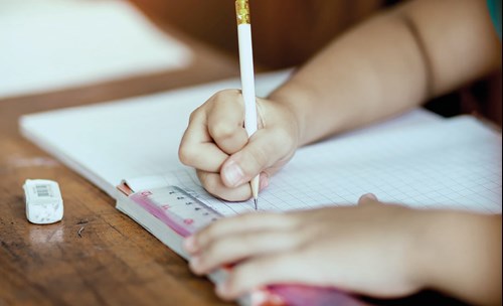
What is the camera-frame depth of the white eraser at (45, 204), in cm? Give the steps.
Edges: (43, 179), (43, 224)
Physical size across the line of sight ~ 2.8 cm
Size in pixels = 224 - 179 = 45 px
Focal length ~ 1380 px
Depth = focal length * physical size / size in pixels = 1380 * 2.8 / 45 = 85.9 cm
